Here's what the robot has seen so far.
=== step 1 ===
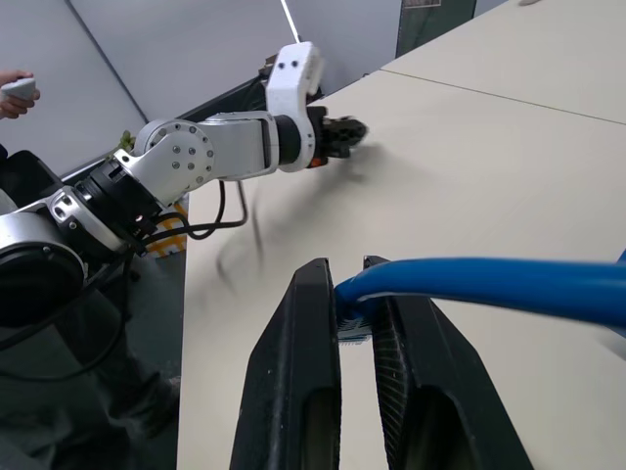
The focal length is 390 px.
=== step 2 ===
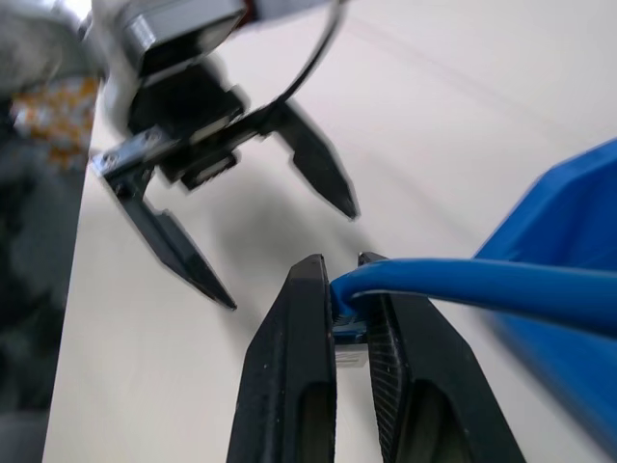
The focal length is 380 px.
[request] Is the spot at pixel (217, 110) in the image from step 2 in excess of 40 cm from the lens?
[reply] No.
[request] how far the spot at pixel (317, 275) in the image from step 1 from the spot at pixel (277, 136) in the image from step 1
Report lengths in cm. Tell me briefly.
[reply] Roughly 29.4 cm in a straight line.
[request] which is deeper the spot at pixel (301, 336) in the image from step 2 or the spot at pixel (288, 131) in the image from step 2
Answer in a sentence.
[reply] I'd go with the spot at pixel (288, 131) in the image from step 2.
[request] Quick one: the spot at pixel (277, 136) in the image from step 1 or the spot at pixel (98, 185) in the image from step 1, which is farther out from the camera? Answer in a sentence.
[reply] The spot at pixel (277, 136) in the image from step 1 is farther.
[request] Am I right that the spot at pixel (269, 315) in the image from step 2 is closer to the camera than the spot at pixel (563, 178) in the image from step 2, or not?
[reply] Yes.
